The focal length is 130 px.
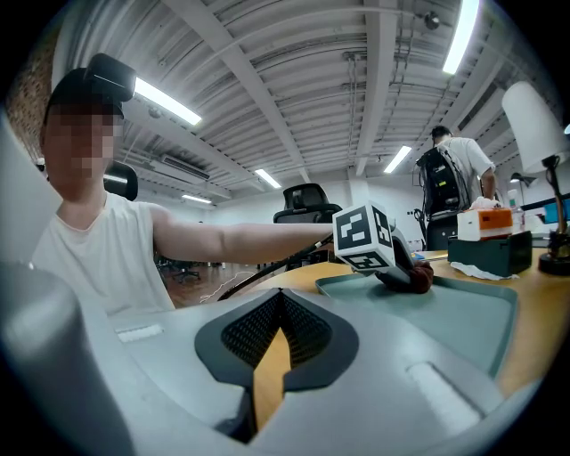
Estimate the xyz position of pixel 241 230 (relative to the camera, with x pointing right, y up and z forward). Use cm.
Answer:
(-8.8, -0.9, 26.6)

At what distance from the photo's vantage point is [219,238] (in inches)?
10.27

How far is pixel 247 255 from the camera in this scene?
257 mm

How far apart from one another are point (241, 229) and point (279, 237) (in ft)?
0.268

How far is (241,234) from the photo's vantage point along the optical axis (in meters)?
0.258

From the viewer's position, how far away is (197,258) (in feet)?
0.779

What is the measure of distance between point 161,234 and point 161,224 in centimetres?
2.0

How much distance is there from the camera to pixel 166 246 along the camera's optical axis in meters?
0.210

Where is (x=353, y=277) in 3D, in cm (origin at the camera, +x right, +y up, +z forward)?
(17.2, -13.2, 30.9)

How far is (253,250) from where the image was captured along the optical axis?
25.3cm

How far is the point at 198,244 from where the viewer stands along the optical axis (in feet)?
0.768

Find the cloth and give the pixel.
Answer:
[419, 277]

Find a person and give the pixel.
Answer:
[461,166]

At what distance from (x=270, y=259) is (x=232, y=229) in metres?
0.101

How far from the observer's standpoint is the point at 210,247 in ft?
0.805

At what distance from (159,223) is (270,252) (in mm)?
228
